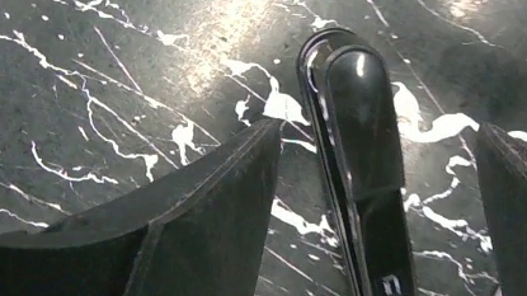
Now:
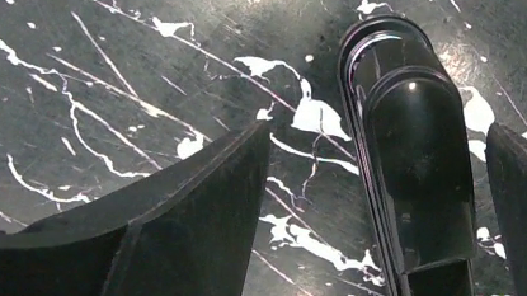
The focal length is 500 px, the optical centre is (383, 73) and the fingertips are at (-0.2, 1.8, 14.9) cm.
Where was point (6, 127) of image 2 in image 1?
[33, 118]
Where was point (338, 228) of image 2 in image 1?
[300, 197]
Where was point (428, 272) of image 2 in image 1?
[371, 199]
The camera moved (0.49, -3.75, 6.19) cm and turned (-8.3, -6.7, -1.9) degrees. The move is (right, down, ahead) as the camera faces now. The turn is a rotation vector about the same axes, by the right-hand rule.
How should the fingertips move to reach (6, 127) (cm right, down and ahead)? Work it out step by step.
Same point in image 1: (33, 118)
Lens distortion: small
With the camera's turn undone = (33, 118) rotated by (8.3, 6.7, 1.9) degrees = (114, 35)
Parallax in x = 114 − 6 = 108 px
Pixels from centre = 114 − 383 = -269 px
Depth = (focal length × move right − pixels from centre × move ahead) ÷ parallax = (500 × 0.49 − (-269) × 6.19) ÷ 108 = (245 − (-1665.11)) ÷ 108 = 1910.11 ÷ 108 = 17.7 cm
Right of the camera ≈ -13.5 cm
Down from the camera ≈ 1.9 cm
From the fingertips = (right, down, depth) − fingertips = (-13.5, 1.9, 17.7) − (-0.2, 1.8, 14.9) = (-13.3, 0.1, 2.8) cm
Would the fingertips close on that exact spot? no
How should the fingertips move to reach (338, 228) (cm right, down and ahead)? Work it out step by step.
Same point in image 1: (300, 197)
Lens distortion: small
With the camera's turn undone = (300, 197) rotated by (8.3, 6.7, 1.9) degrees = (358, 119)
Parallax in y = 119 − 228 = -109 px
Pixels from centre = 119 − 73 = 46 px
Depth = (focal length × move down − pixels from centre × move ahead) ÷ parallax = (500 × (-3.75) − 46 × 6.19) ÷ (-109) = (-1875 − 284.74) ÷ (-109) = -2159.74 ÷ (-109) = 19.8 cm
Right of the camera = (x − centre x) × depth ÷ focal length = (338 − 383) × 19.8 ÷ 500 = -1.8 cm
Down from the camera = (y − centre y) × depth ÷ focal length = (228 − 73) × 19.8 ÷ 500 = 6.1 cm
From the fingertips = (right, down, depth) − fingertips = (-1.8, 6.1, 19.8) − (-0.2, 1.8, 14.9) = (-1.6, 4.3, 4.9) cm
Would the fingertips close on that exact spot? no
